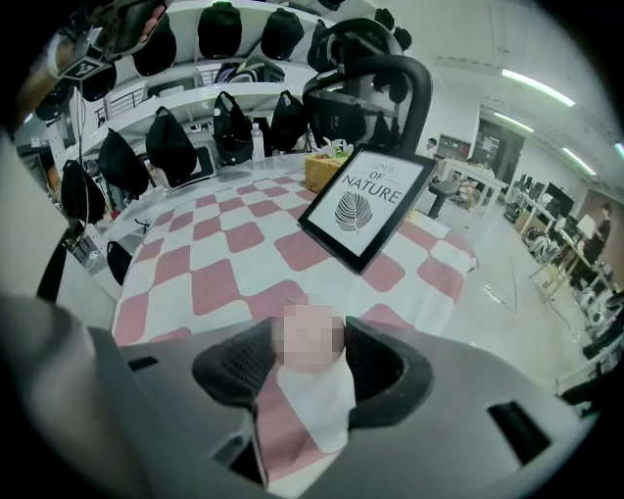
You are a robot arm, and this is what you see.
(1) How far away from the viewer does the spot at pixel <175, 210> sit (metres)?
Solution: 0.36 metres.
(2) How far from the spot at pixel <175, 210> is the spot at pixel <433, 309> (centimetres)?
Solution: 65 centimetres.
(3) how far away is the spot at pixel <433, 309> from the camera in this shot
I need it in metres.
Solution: 0.14 metres.
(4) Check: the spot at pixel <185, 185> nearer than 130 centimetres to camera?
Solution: Yes.
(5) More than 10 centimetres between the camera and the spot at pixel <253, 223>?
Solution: Yes.
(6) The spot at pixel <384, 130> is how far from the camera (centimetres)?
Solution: 31 centimetres.
